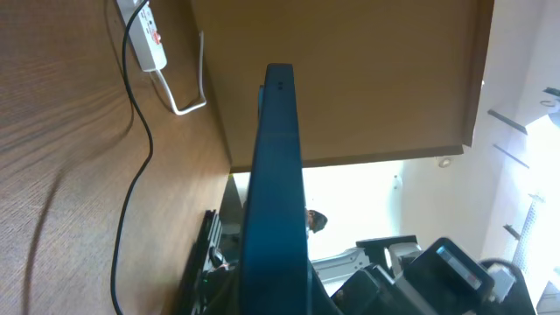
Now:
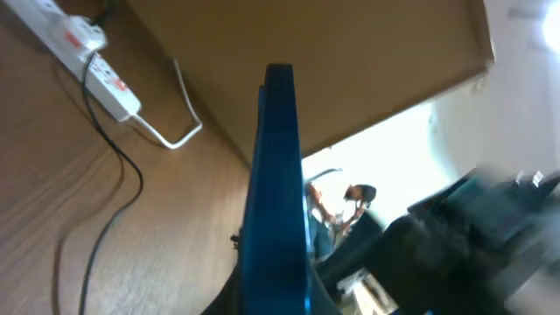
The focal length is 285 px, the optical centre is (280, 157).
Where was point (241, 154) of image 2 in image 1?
[226, 142]
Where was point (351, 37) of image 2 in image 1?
[365, 78]
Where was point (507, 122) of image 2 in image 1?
[458, 201]
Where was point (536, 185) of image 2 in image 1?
moved
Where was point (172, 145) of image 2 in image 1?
[178, 111]
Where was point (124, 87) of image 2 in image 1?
[159, 41]
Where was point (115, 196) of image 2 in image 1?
[121, 138]
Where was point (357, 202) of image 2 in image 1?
[308, 226]
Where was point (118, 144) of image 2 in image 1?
[136, 91]
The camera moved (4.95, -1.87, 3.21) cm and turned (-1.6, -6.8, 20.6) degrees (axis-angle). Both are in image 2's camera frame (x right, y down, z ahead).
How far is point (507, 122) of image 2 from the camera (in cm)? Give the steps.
Same point in image 1: (458, 201)
Lens distortion: small
Corrected for the turn = (458, 201) rotated by (1.6, 6.8, -20.6) degrees = (511, 119)
Disparity in x = 511 − 507 = 4 px, too small to triangulate
Depth by eye ≈ 260.6 cm
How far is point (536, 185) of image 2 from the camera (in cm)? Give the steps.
Same point in image 1: it moved, so can't triangulate
Depth by eye ≈ 14.8 cm
